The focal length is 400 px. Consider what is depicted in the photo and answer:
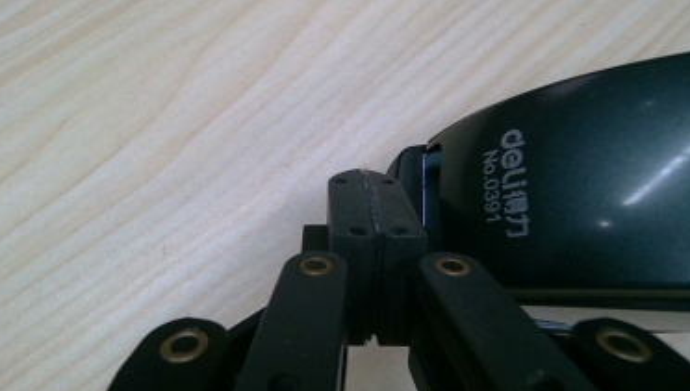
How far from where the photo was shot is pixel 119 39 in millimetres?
142

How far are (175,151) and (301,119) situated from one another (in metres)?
0.042

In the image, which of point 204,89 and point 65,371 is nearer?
point 65,371

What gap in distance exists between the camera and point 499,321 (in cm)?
6.1

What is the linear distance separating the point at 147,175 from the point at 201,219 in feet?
0.078

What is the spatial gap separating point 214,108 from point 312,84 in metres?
0.034

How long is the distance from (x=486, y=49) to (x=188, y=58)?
0.104 meters

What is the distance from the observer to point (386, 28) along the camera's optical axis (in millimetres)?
145

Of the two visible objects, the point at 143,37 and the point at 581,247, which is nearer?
the point at 581,247

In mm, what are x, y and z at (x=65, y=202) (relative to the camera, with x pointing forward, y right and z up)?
(123, -87, -2)

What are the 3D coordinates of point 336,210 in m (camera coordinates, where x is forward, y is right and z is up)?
(0.088, -0.002, -0.003)

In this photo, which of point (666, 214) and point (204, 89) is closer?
point (666, 214)

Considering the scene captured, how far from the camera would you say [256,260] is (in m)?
0.118

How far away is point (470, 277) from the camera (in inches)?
2.87

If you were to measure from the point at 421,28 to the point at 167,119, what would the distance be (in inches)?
3.67

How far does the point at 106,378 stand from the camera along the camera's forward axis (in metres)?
0.107

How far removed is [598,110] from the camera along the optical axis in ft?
0.283

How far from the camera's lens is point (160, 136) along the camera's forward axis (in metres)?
0.130

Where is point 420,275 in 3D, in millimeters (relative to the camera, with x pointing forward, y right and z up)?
(76, 14, -15)

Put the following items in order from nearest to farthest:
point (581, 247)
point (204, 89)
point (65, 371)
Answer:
point (581, 247)
point (65, 371)
point (204, 89)

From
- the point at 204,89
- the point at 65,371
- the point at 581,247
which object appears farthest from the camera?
the point at 204,89

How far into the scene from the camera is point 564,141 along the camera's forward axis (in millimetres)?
80

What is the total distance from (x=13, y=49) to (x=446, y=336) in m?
0.171
